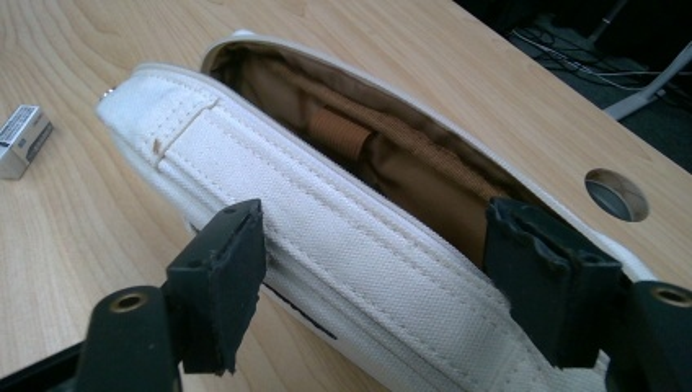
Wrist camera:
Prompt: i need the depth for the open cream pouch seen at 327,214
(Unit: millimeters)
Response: The open cream pouch seen at 327,214 lies at roughly 96 millimeters from the camera.

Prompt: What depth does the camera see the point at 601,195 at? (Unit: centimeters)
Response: Relative to the camera, the point at 601,195 sits at a depth of 27.2 centimeters.

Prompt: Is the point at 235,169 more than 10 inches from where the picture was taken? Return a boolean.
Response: False

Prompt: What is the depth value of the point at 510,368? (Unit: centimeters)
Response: The distance from the camera to the point at 510,368 is 8.7 centimeters.

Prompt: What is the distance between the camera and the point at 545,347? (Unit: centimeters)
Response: The z-distance from the camera to the point at 545,347 is 7.2 centimeters.

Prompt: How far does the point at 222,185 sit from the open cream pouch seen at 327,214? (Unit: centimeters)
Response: Between the open cream pouch seen at 327,214 and the point at 222,185, the distance is 4.7 centimeters.

